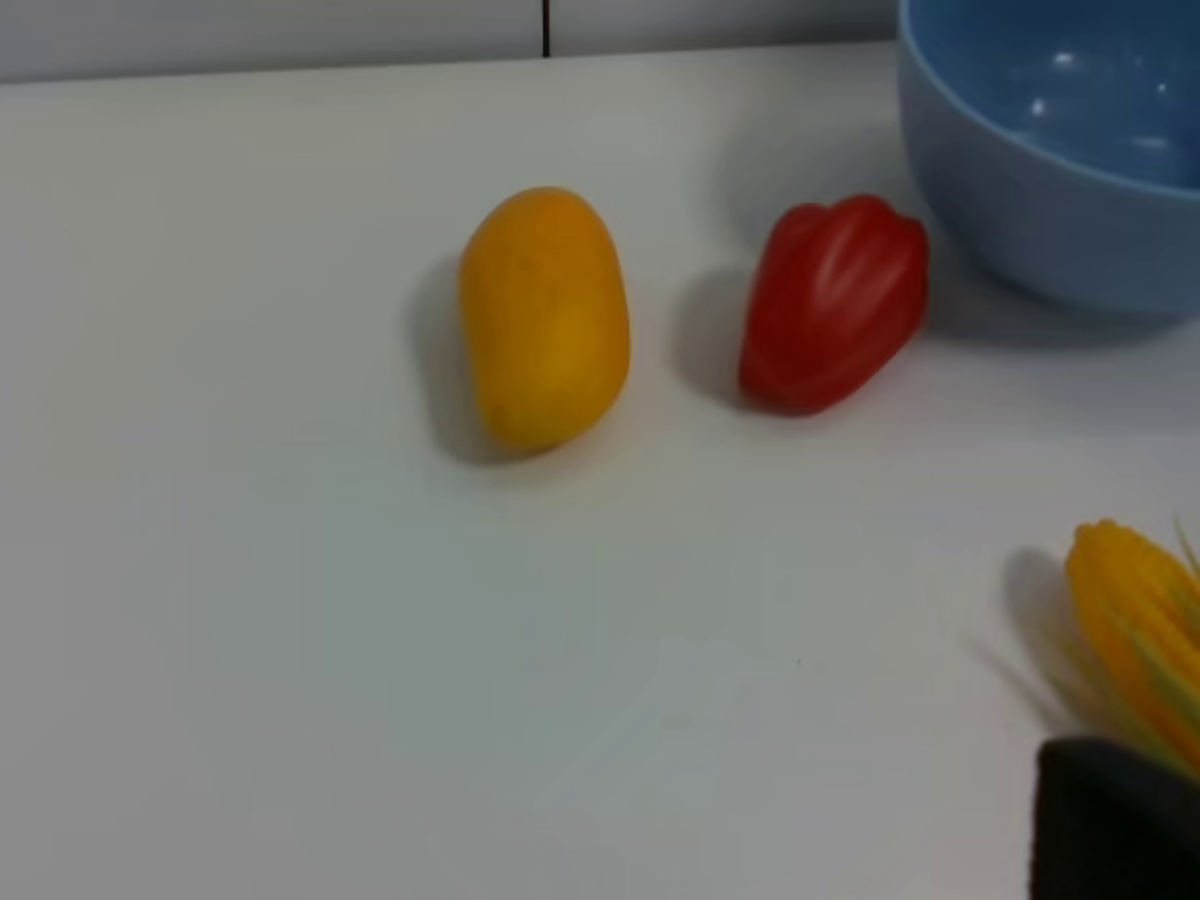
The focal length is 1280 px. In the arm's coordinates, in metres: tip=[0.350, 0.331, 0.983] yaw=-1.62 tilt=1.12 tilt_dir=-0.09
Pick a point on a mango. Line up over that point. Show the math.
Mango: at (539, 275)
Spot straight below the gripper: below the picture
Offset right in the picture ≈ 0.010 m
Offset up in the picture ≈ 0.263 m
Picture right, in the arm's axes = (cos(yaw), sin(yaw)) = (cos(-1.62), sin(-1.62)) = (-0.049, -0.999)
Picture up, in the arm's axes = (-sin(yaw), cos(yaw)) = (0.999, -0.049)
Move = offset right · picture right + offset up · picture up = 0.010 · (-0.049, -0.999) + 0.263 · (0.999, -0.049) = (0.262, -0.023) m
Target = tip + move = (0.350, 0.331) + (0.262, -0.023) = (0.612, 0.308) m
Distance to move = √(0.262² + (-0.023)²) = 0.263 m
Lined up to begin with (within 0.02 m)? 0.263 ≥ 0.02, so no
